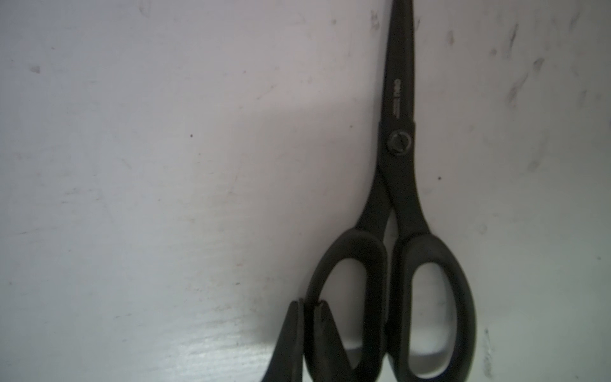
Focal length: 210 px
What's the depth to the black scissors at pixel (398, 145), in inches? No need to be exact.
Its depth is about 3 in.
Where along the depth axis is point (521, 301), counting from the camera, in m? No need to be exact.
Looks like 0.09 m.
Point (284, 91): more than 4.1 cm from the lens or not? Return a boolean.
true
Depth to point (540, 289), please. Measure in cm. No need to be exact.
Close to 9 cm.
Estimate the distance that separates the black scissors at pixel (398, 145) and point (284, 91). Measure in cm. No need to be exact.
Looks like 5 cm.
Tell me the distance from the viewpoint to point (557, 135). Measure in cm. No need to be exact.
It's 9 cm away.
